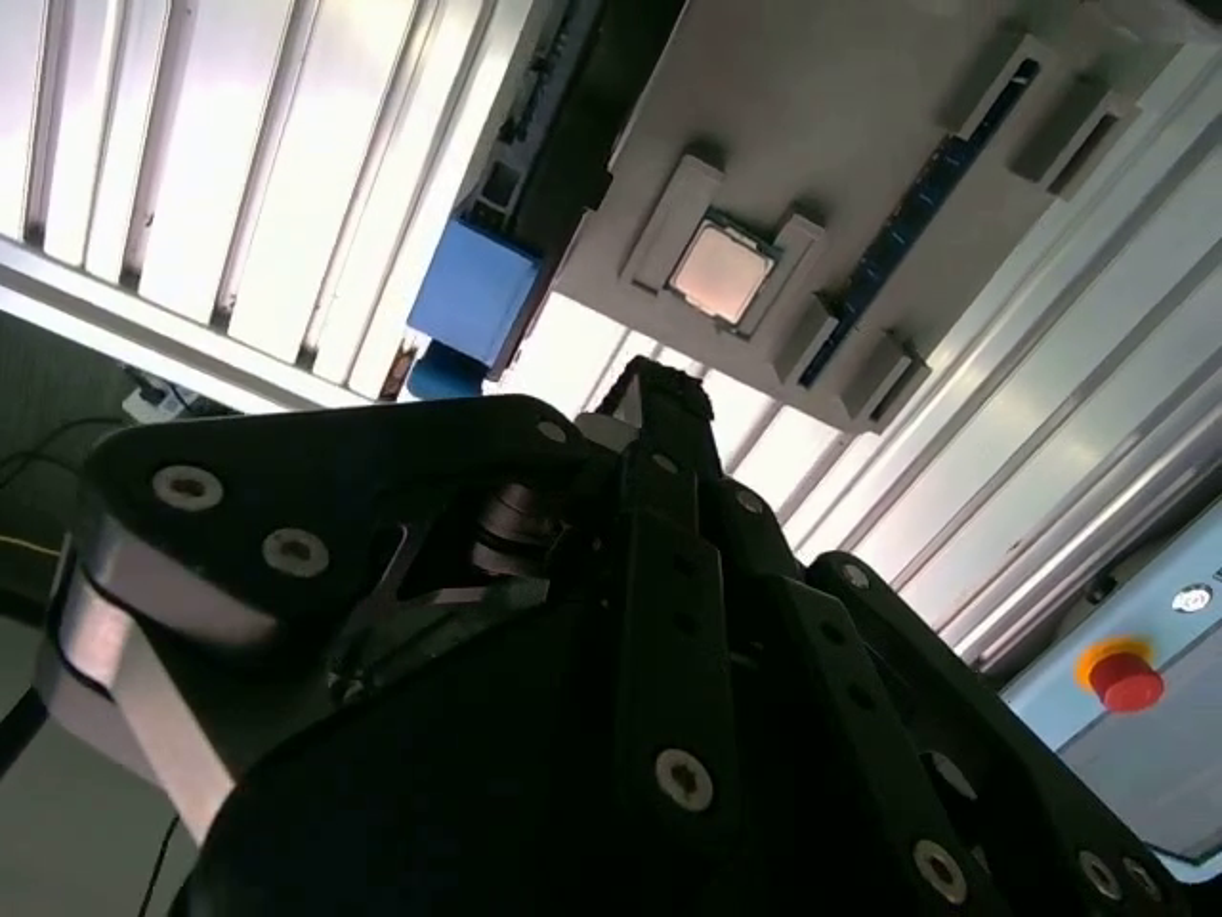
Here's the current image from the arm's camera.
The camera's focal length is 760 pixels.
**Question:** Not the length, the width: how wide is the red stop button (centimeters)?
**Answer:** 2.7 cm

